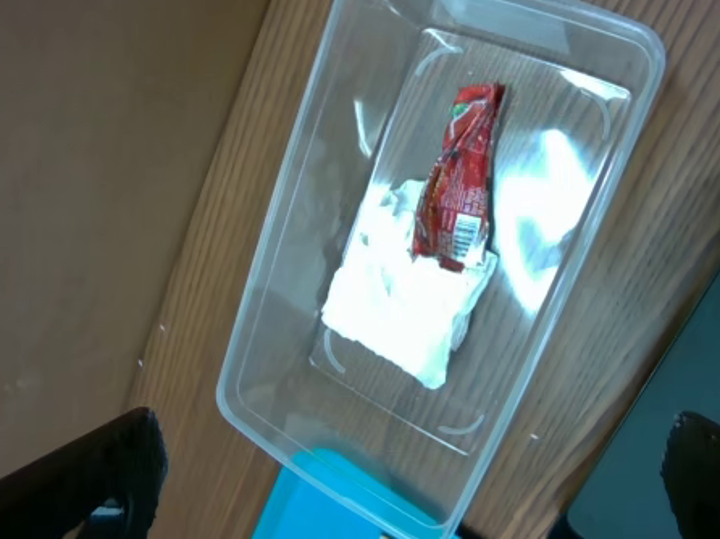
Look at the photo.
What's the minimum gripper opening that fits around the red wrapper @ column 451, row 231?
4.0 cm
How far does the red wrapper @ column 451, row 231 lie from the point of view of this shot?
35.6 cm
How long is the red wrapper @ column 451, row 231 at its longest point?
12.9 cm
